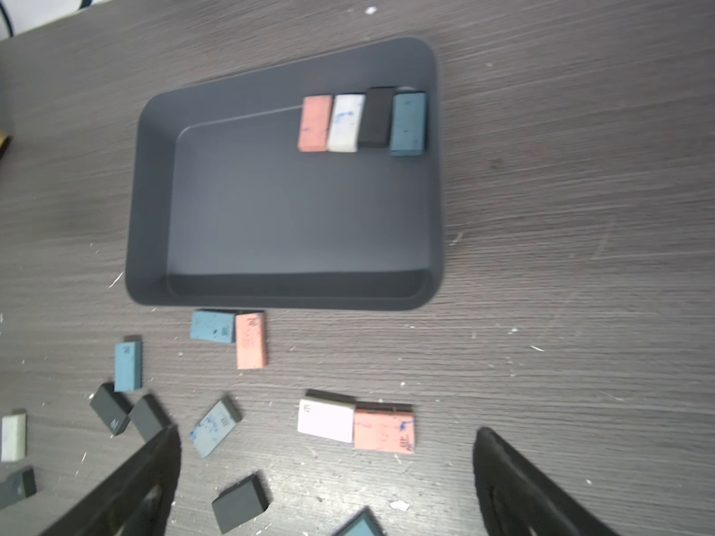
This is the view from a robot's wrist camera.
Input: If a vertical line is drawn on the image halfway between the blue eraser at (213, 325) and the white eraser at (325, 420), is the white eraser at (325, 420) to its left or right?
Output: right
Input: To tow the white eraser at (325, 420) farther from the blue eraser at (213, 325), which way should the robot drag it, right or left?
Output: right
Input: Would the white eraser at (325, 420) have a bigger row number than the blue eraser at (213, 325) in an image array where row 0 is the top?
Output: yes
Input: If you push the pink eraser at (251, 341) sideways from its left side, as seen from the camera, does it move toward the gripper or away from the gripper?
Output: toward the gripper
